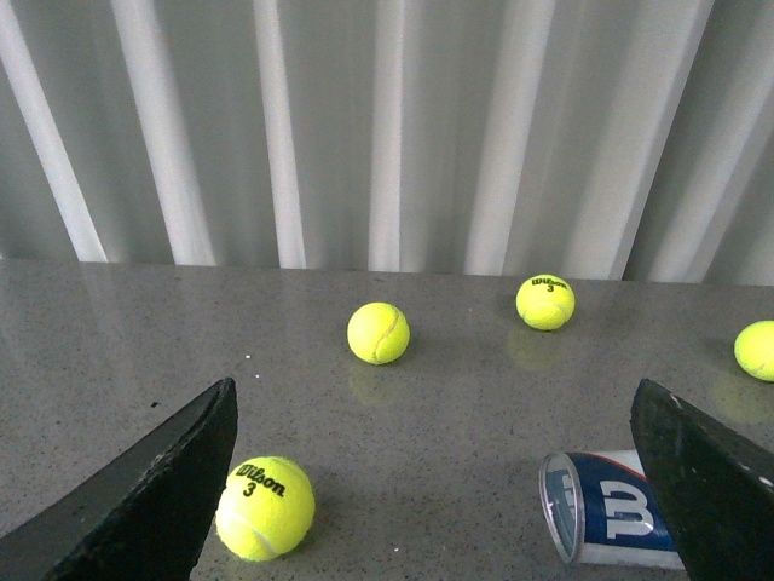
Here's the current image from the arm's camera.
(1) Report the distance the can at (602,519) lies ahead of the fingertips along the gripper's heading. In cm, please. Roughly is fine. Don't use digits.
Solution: Eleven centimetres.
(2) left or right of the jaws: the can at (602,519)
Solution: Right.
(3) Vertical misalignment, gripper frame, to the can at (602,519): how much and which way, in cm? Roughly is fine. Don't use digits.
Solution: Down twenty centimetres.
